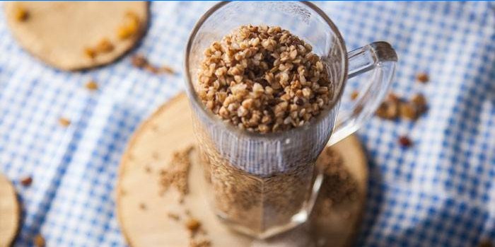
The camera is separated from the mug handle @ [369, 88] by 0.522 metres.
A gripper closing on the heap of buckwheat @ [263, 80] needs an opening of about 0.061 metres.
